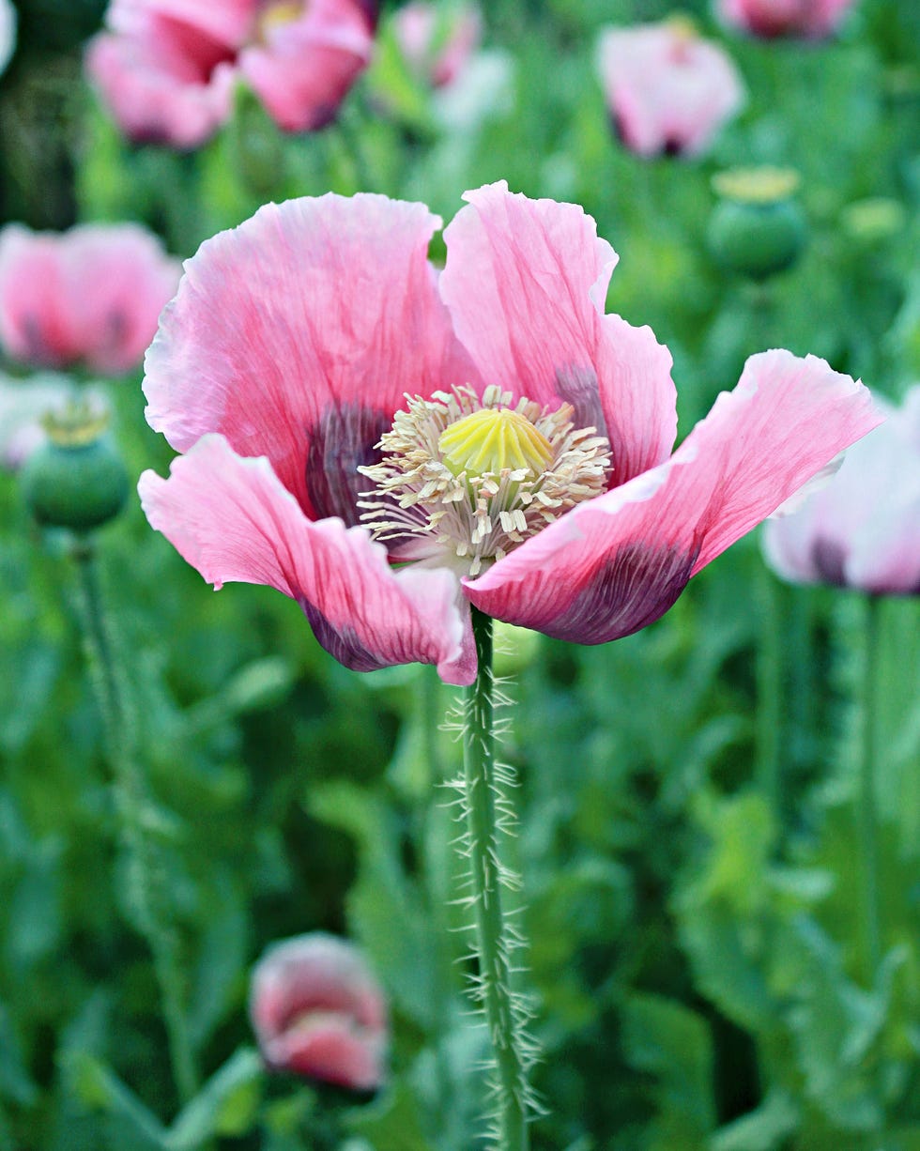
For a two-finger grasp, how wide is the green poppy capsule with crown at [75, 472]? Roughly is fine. approximately 2 cm
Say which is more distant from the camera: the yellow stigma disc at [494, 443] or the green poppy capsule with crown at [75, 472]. the green poppy capsule with crown
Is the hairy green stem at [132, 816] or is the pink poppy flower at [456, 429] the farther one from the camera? the hairy green stem
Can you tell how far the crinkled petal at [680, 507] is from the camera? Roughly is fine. approximately 28 cm
